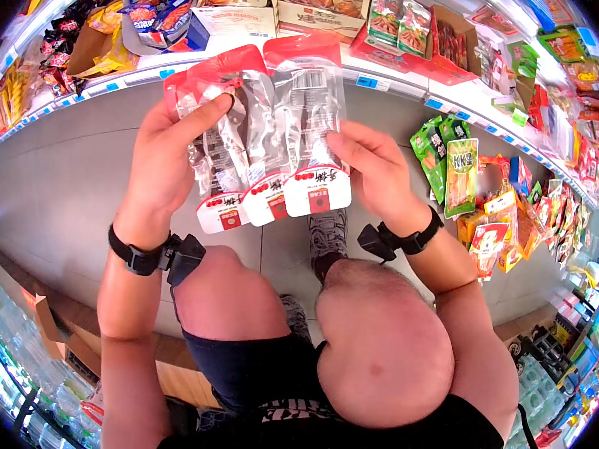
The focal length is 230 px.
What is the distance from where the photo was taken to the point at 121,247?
18.5cm

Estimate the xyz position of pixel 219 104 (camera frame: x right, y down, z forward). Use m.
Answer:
(-0.068, -0.101, 0.166)

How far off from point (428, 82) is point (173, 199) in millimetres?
603

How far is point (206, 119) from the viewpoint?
0.523ft

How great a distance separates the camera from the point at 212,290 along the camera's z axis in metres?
0.303

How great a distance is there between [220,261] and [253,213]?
140mm

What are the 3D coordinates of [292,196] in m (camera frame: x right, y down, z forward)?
(-0.007, -0.028, 0.225)

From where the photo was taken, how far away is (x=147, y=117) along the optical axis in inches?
6.21

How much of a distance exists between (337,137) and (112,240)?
25.3cm

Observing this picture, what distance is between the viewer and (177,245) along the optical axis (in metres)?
0.228

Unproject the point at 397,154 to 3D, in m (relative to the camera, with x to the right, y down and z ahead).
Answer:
(0.097, -0.069, 0.205)

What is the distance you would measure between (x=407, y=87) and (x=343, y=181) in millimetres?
420

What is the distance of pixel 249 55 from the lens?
15.9 cm

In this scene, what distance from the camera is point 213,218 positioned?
24.2 cm

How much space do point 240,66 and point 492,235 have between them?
0.855m

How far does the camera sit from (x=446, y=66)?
31.7 cm

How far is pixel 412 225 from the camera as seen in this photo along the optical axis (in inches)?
9.99
